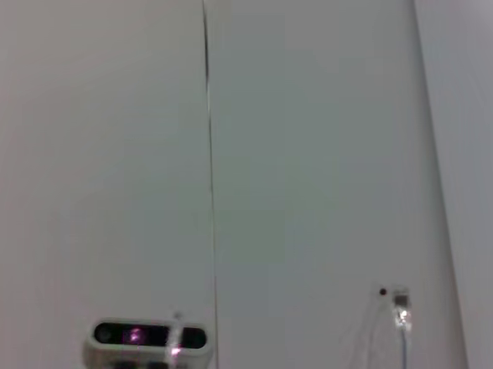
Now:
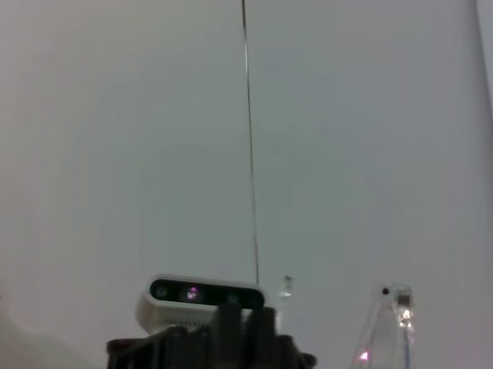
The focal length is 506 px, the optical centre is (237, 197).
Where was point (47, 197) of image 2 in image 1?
[4, 242]
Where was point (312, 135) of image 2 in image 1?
[269, 184]
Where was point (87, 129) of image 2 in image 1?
[48, 174]
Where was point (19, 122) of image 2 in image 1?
out of view
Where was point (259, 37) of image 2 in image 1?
[220, 91]
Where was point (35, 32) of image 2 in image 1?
[0, 79]
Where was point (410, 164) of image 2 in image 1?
[360, 214]
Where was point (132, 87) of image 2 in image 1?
[96, 134]
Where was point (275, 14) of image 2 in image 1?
[235, 70]
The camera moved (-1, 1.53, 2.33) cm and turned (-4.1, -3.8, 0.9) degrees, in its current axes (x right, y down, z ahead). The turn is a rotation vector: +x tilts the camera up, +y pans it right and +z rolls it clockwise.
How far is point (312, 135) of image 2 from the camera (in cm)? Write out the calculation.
In image 1: (269, 184)
Lens distortion: small
Without the rotation = (269, 184) rotated by (4.1, 3.8, -0.9) degrees = (303, 147)
Parallax in y = 147 - 135 = 12 px
Pixels from centre = 147 - 197 = -50 px
Depth = (focal length * move down - pixels from centre * move ahead) / parallax = (506 * 1.53 - (-50) * 2.33) / 12 = (774.18 - (-116.5)) / 12 = 890.68 / 12 = 74.2 cm
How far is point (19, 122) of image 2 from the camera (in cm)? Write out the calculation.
In image 1: out of view, so can't triangulate
Depth by eye ≈ 72.7 cm
